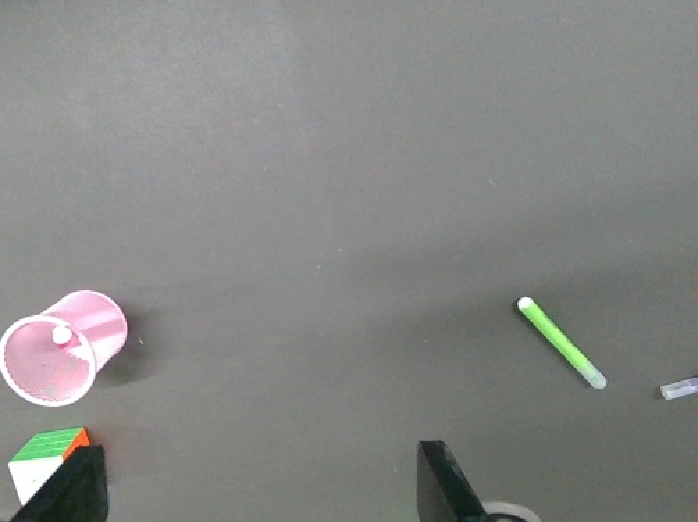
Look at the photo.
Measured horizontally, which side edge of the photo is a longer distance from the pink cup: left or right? right
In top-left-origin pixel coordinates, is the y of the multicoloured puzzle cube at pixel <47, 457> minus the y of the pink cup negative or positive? positive
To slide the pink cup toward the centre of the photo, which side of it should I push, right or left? left
